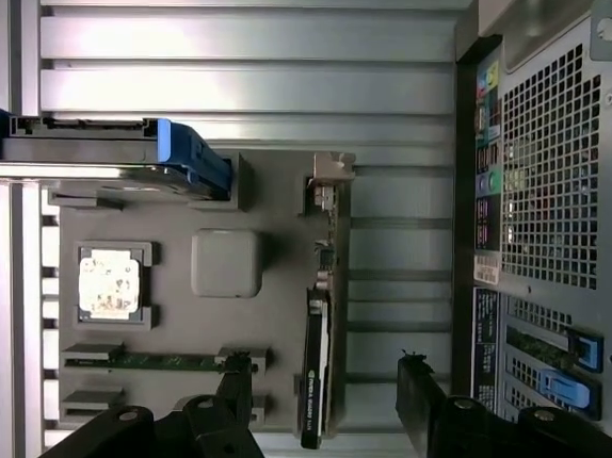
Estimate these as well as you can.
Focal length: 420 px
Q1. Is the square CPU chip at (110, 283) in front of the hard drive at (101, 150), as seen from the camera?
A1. nope

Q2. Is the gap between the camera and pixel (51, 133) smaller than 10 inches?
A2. yep

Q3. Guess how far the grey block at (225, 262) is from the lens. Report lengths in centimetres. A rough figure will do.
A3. The depth is 17 centimetres.

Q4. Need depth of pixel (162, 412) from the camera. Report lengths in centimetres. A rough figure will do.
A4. Looks like 31 centimetres.

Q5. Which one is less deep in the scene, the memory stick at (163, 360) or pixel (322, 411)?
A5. Pixel (322, 411) is closest.

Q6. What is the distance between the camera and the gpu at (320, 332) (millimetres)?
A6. It's 238 millimetres away.

